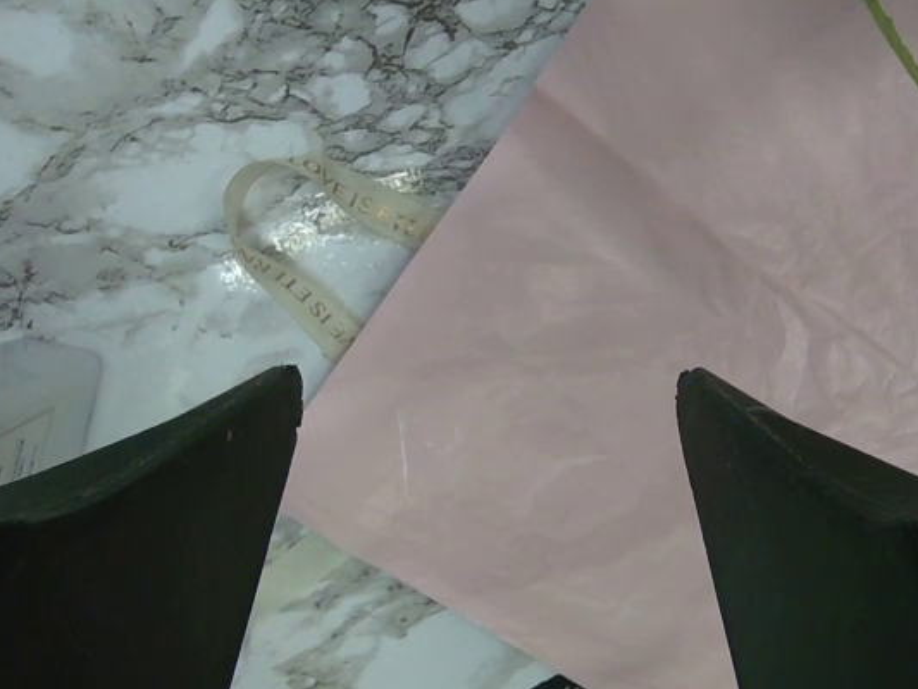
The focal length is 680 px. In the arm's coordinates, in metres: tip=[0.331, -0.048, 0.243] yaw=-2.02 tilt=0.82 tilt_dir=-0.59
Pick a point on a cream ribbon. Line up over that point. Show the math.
Cream ribbon: pixel (374, 204)
Spot straight below the gripper: (444, 306)
Gap right in the image ≈ -0.036 m
Gap up in the image ≈ 0.055 m
Image right, in the arm's axes = (cos(yaw), sin(yaw)) = (cos(-2.02), sin(-2.02)) = (-0.434, -0.901)
Image up, in the arm's axes = (-sin(yaw), cos(yaw)) = (0.901, -0.434)
Move = gap right × image right + gap up × image up = -0.036 × (-0.434, -0.901) + 0.055 × (0.901, -0.434) = (0.065, 0.009) m
New position = tip + move = (0.331, -0.048) + (0.065, 0.009) = (0.396, -0.039) m
Length of the move = √(0.065² + 0.009²) = 0.066 m
Lined up already (within 0.02 m)? 0.066 ≥ 0.02, so no
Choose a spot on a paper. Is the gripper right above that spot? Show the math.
Paper: pixel (713, 190)
Spot straight below the gripper: (444, 306)
Gap right in the image ≈ 0.155 m
Gap up in the image ≈ 0.064 m
Image right, in the arm's axes = (cos(yaw), sin(yaw)) = (cos(-2.02), sin(-2.02)) = (-0.434, -0.901)
Image up, in the arm's axes = (-sin(yaw), cos(yaw)) = (0.901, -0.434)
Move = gap right × image right + gap up × image up = 0.155 × (-0.434, -0.901) + 0.064 × (0.901, -0.434) = (-0.010, -0.167) m
New position = tip + move = (0.331, -0.048) + (-0.010, -0.167) = (0.321, -0.215) m
Length of the move = √((-0.010)² + (-0.167)²) = 0.167 m
Lined up (within 0.02 m)? 0.167 ≥ 0.02, so no
